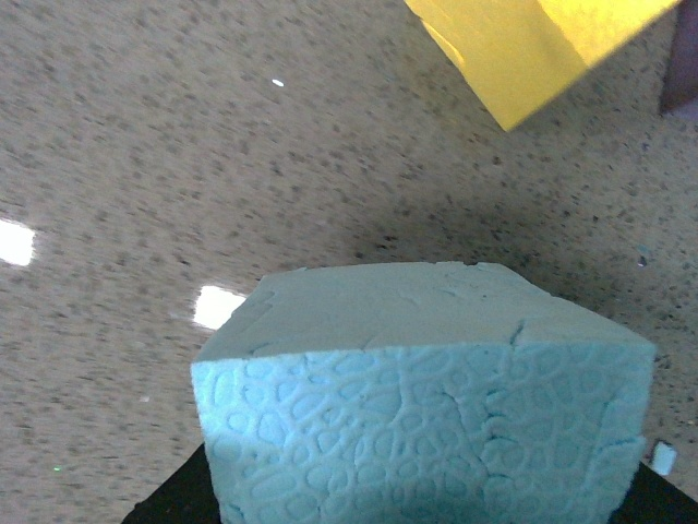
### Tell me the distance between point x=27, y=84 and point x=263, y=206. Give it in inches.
4.1in.

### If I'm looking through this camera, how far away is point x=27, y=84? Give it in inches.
6.5in.

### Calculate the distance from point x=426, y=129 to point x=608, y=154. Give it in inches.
2.5in.

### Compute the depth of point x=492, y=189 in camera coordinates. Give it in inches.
6.1in.

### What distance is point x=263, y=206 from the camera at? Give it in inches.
6.4in.

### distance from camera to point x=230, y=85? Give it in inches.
6.3in.

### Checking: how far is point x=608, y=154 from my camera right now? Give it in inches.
5.9in.

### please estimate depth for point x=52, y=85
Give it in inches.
6.5in.

